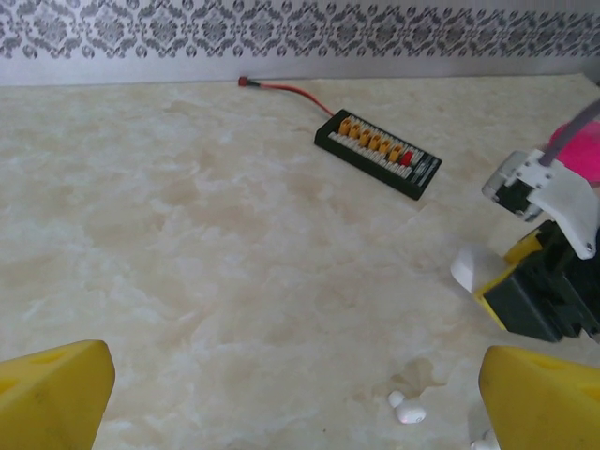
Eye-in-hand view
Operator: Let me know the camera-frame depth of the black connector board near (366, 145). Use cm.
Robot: I'd say 44.5 centimetres.
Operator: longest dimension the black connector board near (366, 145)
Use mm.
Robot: around 141 millimetres
